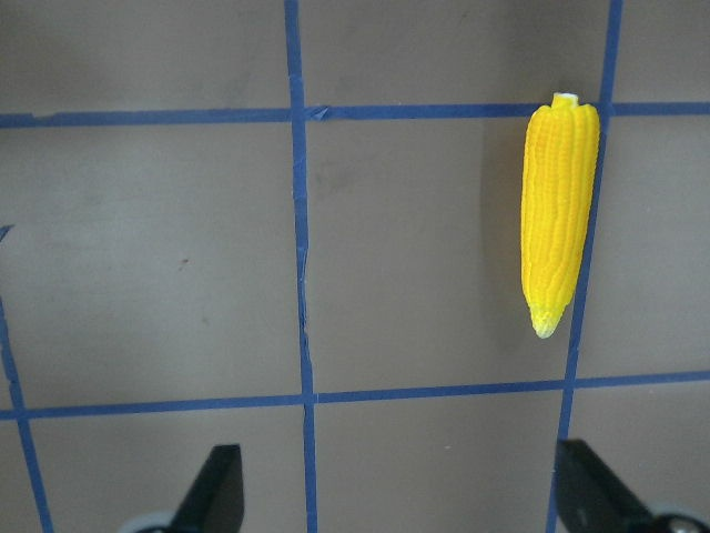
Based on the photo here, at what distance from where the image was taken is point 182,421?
0.452 m

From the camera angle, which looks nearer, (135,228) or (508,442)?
(135,228)

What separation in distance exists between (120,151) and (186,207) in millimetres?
61

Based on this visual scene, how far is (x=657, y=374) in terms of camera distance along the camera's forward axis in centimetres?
47.7

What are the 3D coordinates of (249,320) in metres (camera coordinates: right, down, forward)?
(-0.094, 0.048, 0.429)

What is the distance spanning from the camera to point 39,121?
36.9 centimetres

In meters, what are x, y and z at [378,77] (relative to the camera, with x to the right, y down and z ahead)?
(0.013, -0.137, 0.379)

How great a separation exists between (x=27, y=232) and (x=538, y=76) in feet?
1.339

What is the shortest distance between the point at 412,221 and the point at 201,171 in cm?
16.8

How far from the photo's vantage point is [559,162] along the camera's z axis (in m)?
0.364

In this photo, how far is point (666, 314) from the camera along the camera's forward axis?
458 millimetres

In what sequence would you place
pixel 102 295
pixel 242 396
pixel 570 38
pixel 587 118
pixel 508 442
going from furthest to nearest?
pixel 508 442 → pixel 242 396 → pixel 102 295 → pixel 570 38 → pixel 587 118

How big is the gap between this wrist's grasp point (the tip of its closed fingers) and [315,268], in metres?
0.270

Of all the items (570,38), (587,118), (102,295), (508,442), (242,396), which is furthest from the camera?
(508,442)

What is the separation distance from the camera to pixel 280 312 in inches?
16.90

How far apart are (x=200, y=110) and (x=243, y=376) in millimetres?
222

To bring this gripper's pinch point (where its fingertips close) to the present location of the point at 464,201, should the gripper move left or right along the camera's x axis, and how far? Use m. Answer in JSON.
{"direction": "right", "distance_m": 0.072}

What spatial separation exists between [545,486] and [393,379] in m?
0.199

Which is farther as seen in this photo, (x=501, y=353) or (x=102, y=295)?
(x=501, y=353)

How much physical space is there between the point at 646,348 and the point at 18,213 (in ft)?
1.767

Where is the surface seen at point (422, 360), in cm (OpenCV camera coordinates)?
(5.3, 8.6, 45.3)

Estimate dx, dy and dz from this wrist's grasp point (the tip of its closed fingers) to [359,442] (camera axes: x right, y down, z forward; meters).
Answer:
(-0.012, 0.105, 0.313)

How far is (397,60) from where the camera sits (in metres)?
0.376

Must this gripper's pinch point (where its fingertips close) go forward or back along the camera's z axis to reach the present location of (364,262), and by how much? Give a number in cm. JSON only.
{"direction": "forward", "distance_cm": 26.2}

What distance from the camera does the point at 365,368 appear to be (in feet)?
1.478

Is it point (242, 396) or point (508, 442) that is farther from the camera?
point (508, 442)

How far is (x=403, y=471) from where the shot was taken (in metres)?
0.486
